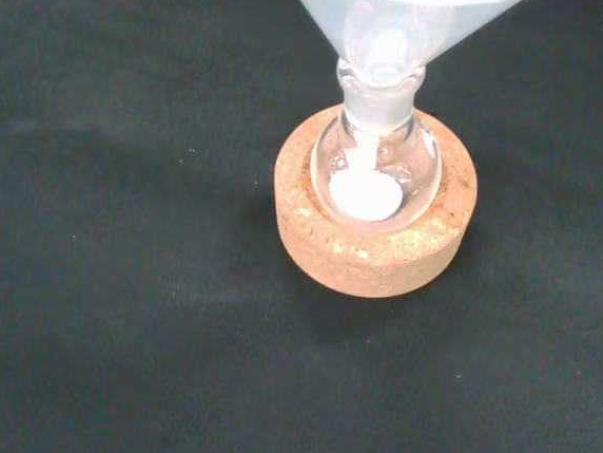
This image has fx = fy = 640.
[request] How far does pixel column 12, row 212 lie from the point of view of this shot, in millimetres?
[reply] 279 millimetres
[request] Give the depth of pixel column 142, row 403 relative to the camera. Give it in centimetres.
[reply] 23.5 centimetres
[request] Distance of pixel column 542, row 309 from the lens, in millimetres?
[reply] 255 millimetres
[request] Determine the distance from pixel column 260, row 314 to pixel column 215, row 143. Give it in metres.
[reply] 0.090 metres
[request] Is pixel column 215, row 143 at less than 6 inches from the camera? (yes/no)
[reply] No
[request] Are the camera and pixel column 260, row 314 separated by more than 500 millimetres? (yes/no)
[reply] No
